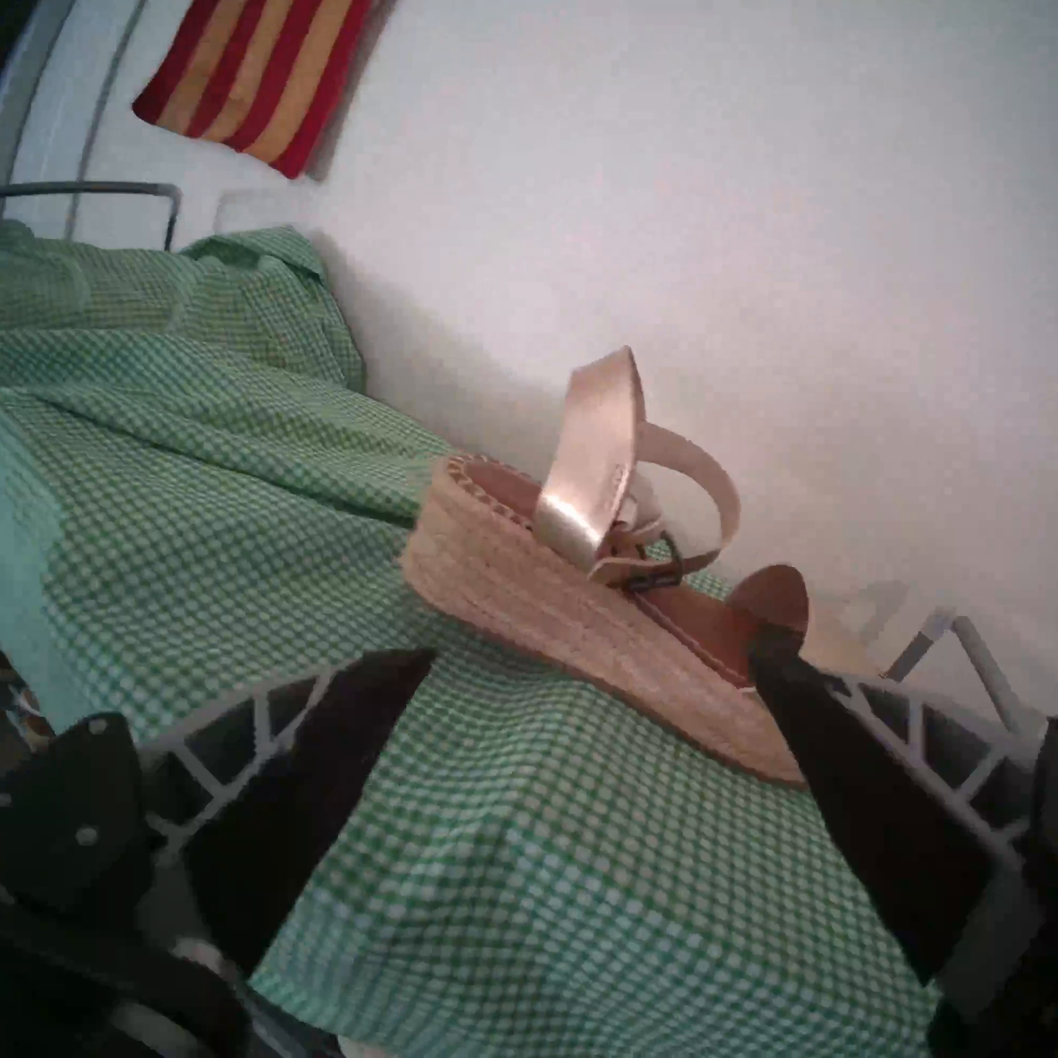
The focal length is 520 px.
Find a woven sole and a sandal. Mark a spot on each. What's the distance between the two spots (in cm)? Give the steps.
Woven sole: pixel (473, 560), depth ≈ 20.6 cm
Sandal: pixel (548, 567), depth ≈ 19.9 cm
Gap in the image plane ≈ 3.1 cm
Depth gap = 20.6 - 19.9 = 0.7 cm
Distance = sqrt(gap in the image plane^2 + depth gap^2) = sqrt(3.1^2 + 0.7^2) = 3.2 cm
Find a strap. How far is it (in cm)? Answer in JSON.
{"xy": [776, 593], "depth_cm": 24.3}
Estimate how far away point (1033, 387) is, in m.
0.321
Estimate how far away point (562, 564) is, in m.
0.197
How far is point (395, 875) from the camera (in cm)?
13.3
